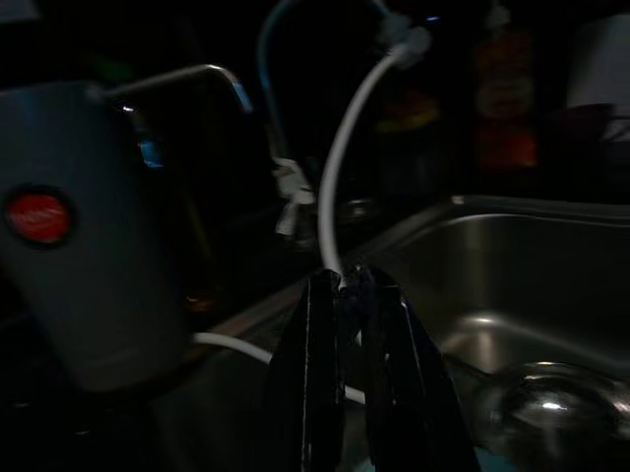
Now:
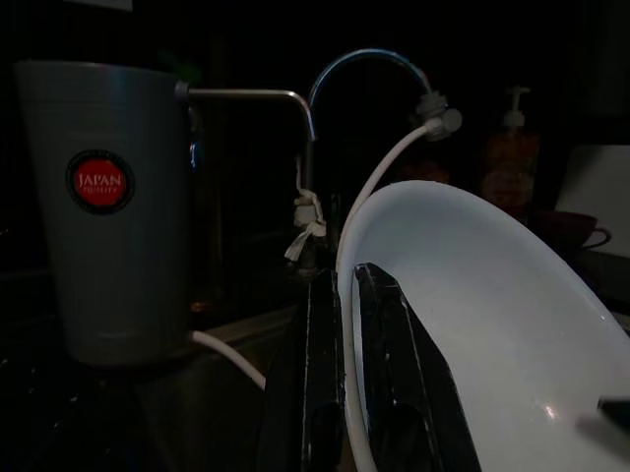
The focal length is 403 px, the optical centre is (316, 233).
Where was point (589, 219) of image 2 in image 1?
[603, 109]
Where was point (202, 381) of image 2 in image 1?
[218, 380]
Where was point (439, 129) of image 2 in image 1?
[406, 55]
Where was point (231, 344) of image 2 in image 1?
[240, 336]
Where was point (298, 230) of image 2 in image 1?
[286, 202]
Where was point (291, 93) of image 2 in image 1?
[213, 66]
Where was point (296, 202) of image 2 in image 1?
[275, 173]
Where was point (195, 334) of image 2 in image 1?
[199, 336]
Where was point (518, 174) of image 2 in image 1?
[514, 79]
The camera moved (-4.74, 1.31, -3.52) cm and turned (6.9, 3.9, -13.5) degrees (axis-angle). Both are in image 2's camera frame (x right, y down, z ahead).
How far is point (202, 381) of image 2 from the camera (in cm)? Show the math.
Match in image 1: (218, 380)
Lens distortion: small
Corrected for the turn = (218, 380) rotated by (-6.9, -3.9, 13.5) degrees = (143, 408)
Parallax in x = 143 - 202 = -59 px
Pixels from centre = 143 - 316 = -173 px
Depth = (focal length · move right - pixels from centre · move ahead) / parallax = (403 · (-4.74) - (-173) · (-3.52)) / (-59) = (-1910.22 - 608.96) / (-59) = -2519.18 / (-59) = 42.7 cm
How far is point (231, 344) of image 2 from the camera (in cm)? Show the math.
Match in image 1: (240, 336)
Lens distortion: small
Corrected for the turn = (240, 336) rotated by (-6.9, -3.9, 13.5) degrees = (179, 366)
Parallax in x = 179 - 231 = -52 px
Pixels from centre = 179 - 316 = -137 px
Depth = (focal length · move right - pixels from centre · move ahead) / parallax = (403 · (-4.74) - (-137) · (-3.52)) / (-52) = (-1910.22 - 482.24) / (-52) = -2392.46 / (-52) = 46.0 cm
